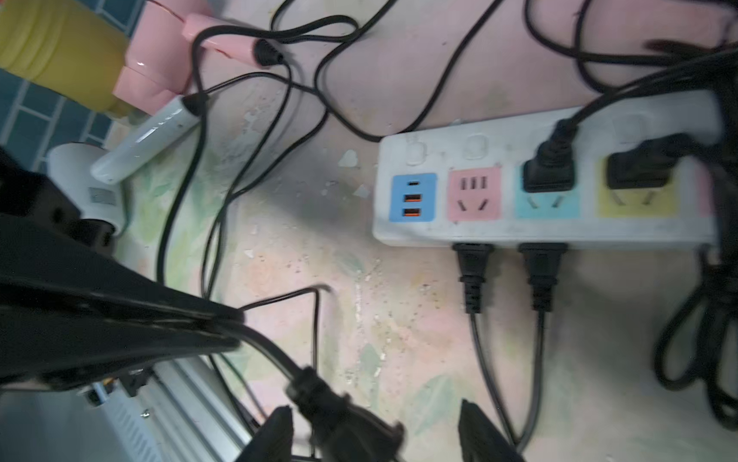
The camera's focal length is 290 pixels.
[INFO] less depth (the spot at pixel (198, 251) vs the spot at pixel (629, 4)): The spot at pixel (629, 4).
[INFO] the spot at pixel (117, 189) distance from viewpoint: 16.5 inches.
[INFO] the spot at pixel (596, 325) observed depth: 7.0 inches.
